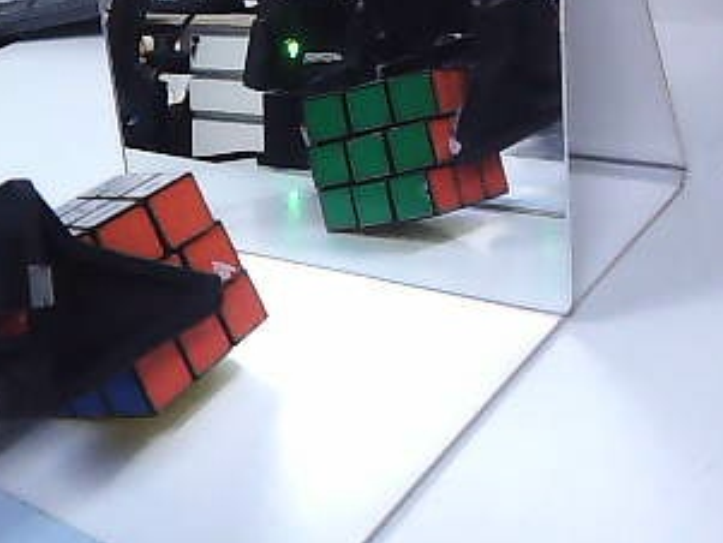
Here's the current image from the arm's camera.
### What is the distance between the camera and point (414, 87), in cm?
36.5 centimeters.

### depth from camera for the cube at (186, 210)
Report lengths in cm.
33.2 centimeters.

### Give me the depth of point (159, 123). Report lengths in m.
0.444 meters.

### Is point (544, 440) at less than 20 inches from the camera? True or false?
True.

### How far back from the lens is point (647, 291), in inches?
14.0 inches.

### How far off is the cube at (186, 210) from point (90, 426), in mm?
74 millimeters.

